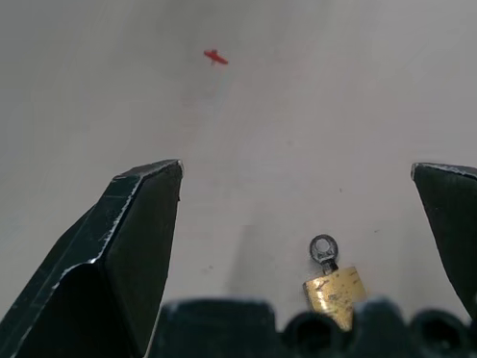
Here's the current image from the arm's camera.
the key at column 323, row 250 depth from viewpoint: 16 centimeters
